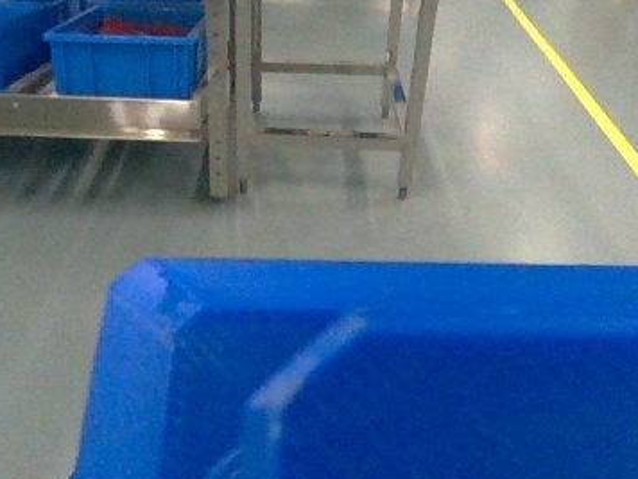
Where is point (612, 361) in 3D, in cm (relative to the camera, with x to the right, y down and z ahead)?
(2.5, 1.0, 6.2)

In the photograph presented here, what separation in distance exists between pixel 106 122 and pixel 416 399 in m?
1.798

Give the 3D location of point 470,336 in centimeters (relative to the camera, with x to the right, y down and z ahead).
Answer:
(1.3, 0.8, 6.2)

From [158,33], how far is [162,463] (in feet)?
6.967

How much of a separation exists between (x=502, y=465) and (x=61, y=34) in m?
1.795

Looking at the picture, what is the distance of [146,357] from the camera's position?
73mm

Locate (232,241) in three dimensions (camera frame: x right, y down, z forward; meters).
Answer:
(-0.231, 0.004, 1.918)

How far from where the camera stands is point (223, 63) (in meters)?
1.830

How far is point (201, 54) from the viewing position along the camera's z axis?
1863 mm

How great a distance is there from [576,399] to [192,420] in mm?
35

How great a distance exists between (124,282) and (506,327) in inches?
1.60

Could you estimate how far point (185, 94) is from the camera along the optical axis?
5.775 ft

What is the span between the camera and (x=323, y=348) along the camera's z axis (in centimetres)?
6.0

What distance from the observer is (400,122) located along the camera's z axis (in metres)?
2.193

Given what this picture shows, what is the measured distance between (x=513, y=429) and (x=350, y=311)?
1.7cm

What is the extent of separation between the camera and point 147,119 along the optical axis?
1.753 meters

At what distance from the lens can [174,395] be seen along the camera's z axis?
0.231ft

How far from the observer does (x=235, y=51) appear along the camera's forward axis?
1889 mm
